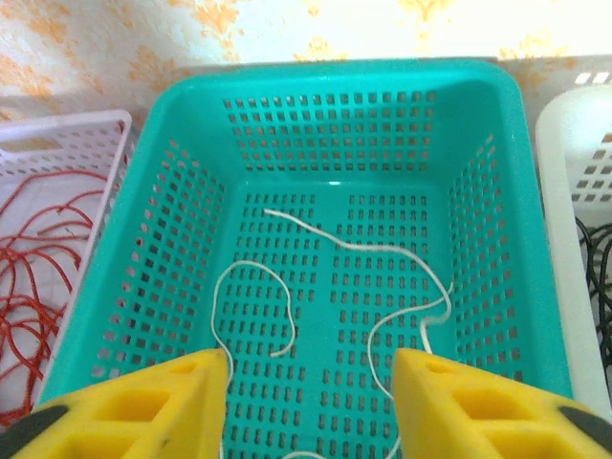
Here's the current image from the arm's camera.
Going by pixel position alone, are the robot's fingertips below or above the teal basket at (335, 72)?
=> below
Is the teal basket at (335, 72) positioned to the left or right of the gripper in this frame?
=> right
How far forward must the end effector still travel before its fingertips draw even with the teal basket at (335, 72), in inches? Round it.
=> 9
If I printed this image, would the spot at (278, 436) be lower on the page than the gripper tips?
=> yes
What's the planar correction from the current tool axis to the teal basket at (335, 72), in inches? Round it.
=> 1 to the right and 2 up
